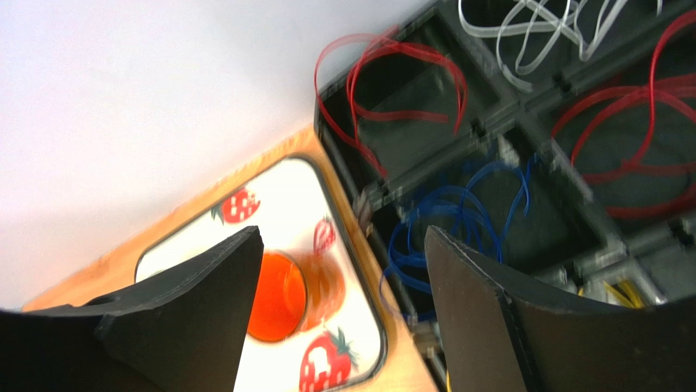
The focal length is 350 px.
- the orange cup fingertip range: 0.256 m.
